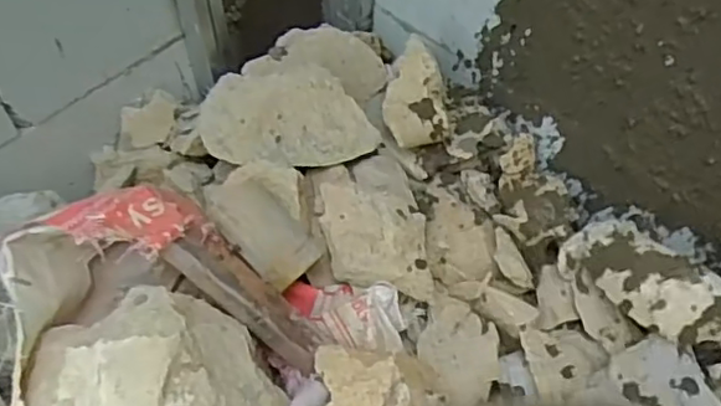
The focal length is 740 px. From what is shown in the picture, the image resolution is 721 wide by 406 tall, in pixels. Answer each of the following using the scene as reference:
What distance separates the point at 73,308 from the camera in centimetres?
77.3

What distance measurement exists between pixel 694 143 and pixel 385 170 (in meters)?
0.331

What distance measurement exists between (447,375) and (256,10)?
503mm

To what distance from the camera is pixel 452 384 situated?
76.0 cm

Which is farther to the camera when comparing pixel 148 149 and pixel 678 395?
pixel 148 149

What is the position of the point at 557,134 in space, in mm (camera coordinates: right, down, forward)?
(231, -80, 855)

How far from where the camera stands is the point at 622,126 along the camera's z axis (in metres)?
0.773

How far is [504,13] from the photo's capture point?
2.613 feet

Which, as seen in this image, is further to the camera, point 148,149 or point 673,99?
point 148,149

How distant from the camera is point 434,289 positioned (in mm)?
813

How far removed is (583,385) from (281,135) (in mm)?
405

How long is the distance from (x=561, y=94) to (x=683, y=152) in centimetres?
14.4

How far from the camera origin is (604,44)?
725mm

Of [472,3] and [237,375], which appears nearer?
[237,375]

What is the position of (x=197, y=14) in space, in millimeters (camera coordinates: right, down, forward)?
(-182, -211, 834)

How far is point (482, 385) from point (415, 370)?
81 mm

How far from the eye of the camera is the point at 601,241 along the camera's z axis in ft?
2.526

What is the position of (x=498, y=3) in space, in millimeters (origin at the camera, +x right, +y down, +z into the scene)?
(149, -215, 790)

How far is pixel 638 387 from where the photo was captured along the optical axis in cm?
71.9

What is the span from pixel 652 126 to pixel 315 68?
360 millimetres

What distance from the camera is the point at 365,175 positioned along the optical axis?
0.845m

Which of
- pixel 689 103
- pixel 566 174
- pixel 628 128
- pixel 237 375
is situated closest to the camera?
pixel 237 375

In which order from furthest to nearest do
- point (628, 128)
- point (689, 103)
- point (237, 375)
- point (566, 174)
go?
point (566, 174)
point (628, 128)
point (689, 103)
point (237, 375)
